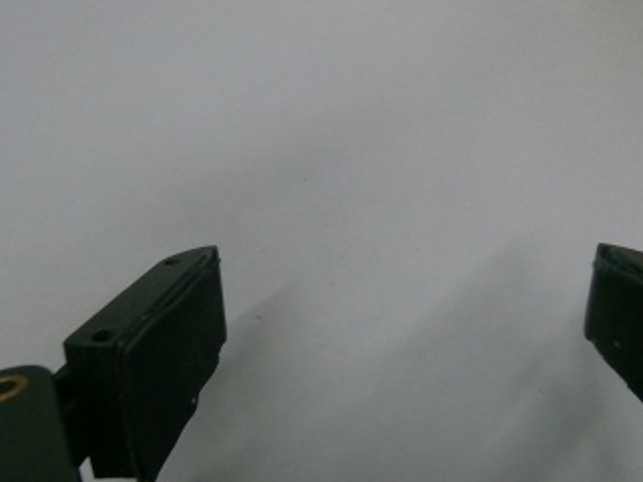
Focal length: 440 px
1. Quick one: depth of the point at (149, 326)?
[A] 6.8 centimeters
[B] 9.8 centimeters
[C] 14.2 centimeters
A
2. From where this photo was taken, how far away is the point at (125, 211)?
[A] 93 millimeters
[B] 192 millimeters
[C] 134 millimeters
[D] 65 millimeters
C
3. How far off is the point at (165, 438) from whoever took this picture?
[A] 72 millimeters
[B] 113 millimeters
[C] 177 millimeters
A
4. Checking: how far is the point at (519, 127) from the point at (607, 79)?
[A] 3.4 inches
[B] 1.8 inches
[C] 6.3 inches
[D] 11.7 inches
B
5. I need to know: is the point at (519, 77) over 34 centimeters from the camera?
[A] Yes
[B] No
B
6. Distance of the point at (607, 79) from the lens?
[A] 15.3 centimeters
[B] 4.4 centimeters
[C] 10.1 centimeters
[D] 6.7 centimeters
A
